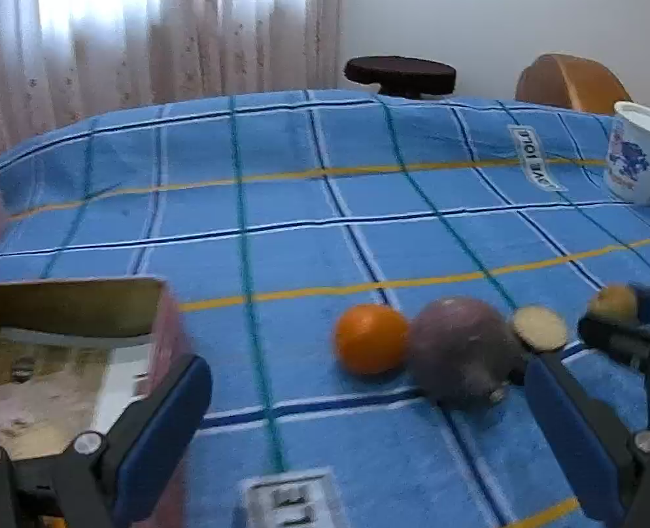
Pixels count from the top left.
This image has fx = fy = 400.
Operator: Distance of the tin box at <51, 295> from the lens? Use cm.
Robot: I'd say 18.1 cm.
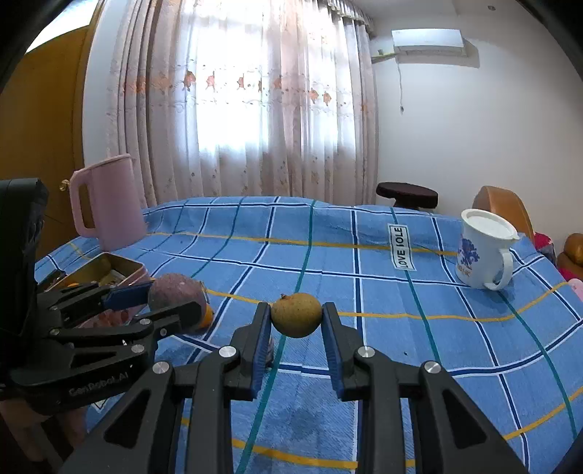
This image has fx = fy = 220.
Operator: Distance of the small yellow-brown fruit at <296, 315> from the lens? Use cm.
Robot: I'd say 10.7 cm.
